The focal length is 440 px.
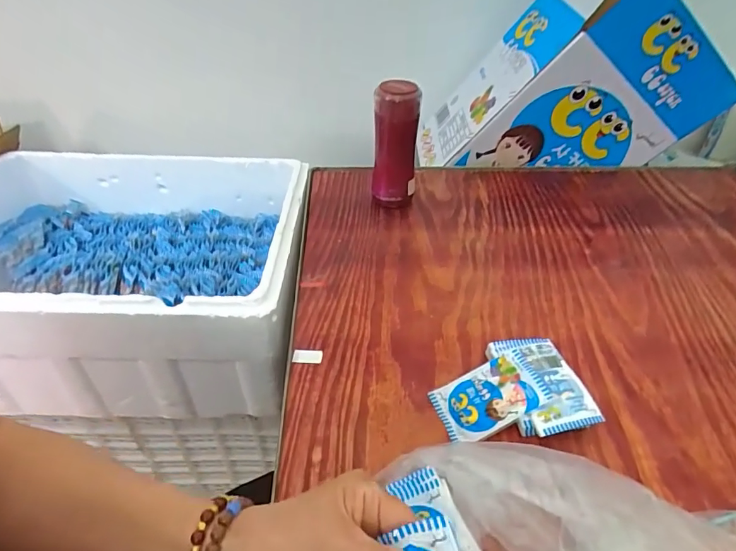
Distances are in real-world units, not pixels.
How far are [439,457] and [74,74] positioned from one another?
104.6 cm

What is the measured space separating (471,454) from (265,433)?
1.628 ft

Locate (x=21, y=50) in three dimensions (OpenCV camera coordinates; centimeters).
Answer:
(-72.4, -47.0, 92.8)

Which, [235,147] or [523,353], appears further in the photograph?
[235,147]

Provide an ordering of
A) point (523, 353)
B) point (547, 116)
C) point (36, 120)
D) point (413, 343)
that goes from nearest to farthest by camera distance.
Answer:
point (523, 353), point (413, 343), point (547, 116), point (36, 120)

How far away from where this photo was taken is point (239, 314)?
1.701 feet

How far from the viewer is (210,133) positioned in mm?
972

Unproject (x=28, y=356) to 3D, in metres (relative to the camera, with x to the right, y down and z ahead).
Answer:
(-0.434, 0.104, 0.567)

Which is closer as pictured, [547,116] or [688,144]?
[547,116]

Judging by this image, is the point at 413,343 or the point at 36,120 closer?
the point at 413,343

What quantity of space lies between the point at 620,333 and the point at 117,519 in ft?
1.752

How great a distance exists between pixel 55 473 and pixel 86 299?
28.6cm

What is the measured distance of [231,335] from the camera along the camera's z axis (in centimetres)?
53.7

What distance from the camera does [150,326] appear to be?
531 mm

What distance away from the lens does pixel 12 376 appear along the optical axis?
587 millimetres

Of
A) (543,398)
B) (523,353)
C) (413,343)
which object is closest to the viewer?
(543,398)

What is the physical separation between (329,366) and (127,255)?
0.499 m

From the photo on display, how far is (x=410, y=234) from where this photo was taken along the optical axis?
0.681 metres

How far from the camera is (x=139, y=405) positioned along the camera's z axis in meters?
0.629

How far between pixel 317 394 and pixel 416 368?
0.112 metres

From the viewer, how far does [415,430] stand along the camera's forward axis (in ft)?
1.419

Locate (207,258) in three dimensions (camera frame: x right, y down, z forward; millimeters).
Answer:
(-280, -30, 778)

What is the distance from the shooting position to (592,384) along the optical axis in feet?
1.571
